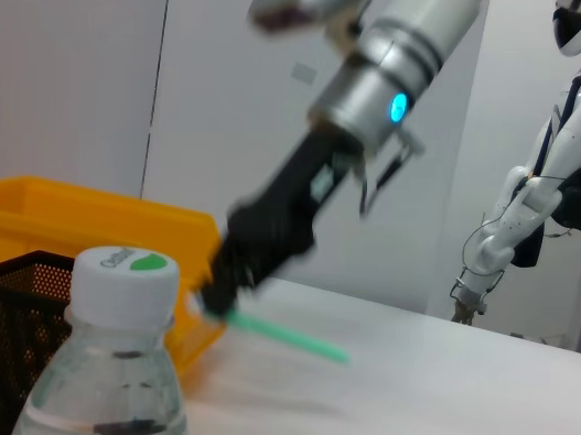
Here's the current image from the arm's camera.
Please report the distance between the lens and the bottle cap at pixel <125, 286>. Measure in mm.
191
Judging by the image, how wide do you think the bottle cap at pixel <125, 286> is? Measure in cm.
3.0
